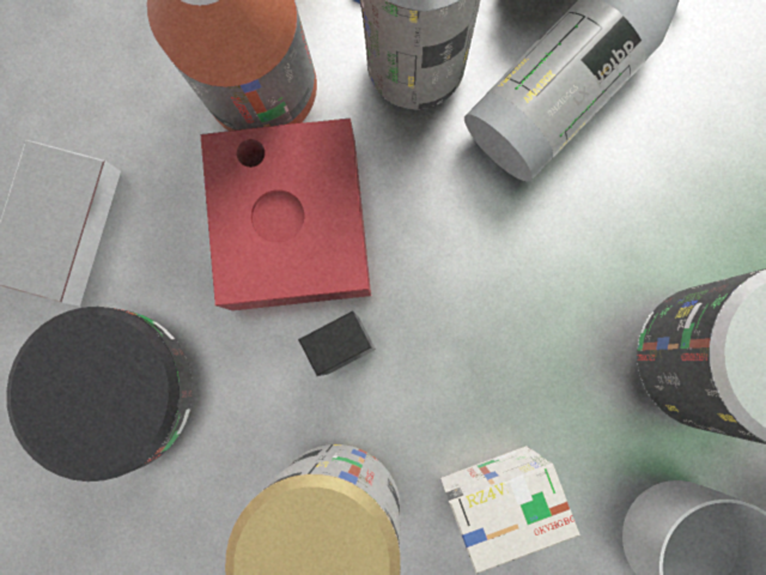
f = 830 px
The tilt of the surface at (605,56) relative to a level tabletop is 22 deg.
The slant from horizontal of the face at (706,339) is 88 deg.
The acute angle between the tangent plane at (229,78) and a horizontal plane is 89 deg.
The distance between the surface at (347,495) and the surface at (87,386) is 16.2 centimeters.
